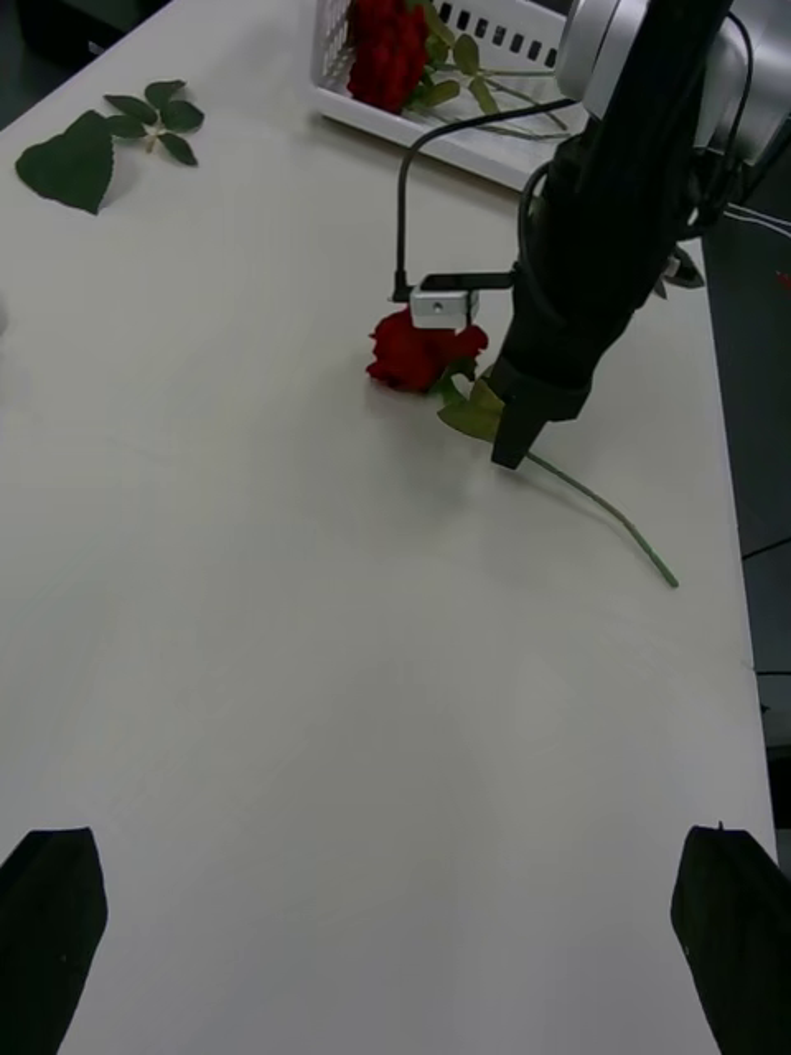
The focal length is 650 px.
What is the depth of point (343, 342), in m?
0.54
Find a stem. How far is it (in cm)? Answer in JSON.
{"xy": [651, 554], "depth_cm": 50.3}
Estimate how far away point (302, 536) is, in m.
0.43
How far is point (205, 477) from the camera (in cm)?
43.5
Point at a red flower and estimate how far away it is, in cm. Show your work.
Pixel: (391, 50)
Edge pixels: (357, 55), (426, 57)
Size in pixels = √((426 - 357)² + (57 - 55)²) = 69 px
True size ≈ 7.7 cm
Distance from the camera = focal length × true size / size in pixels = 650 × 7.7 / 69 = 72.5 cm
